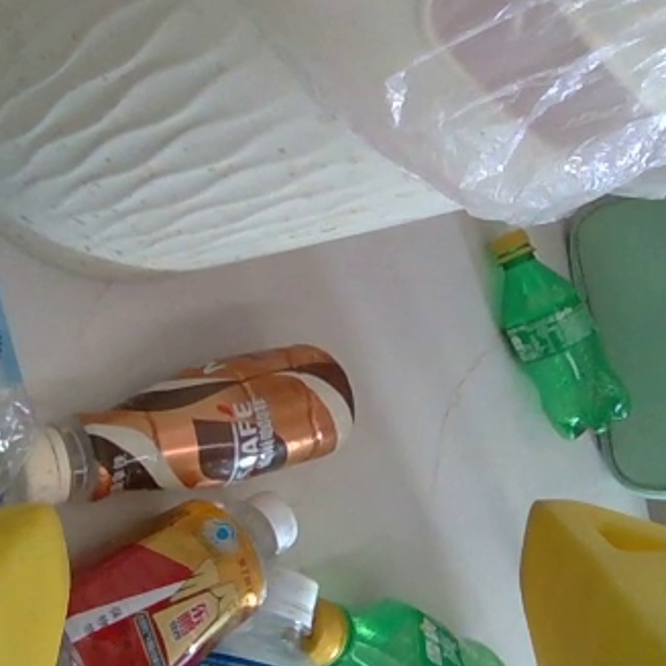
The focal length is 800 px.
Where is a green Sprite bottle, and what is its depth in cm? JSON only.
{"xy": [548, 326], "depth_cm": 60.7}
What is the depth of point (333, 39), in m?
0.188
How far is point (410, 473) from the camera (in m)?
0.512
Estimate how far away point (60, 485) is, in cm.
31.9
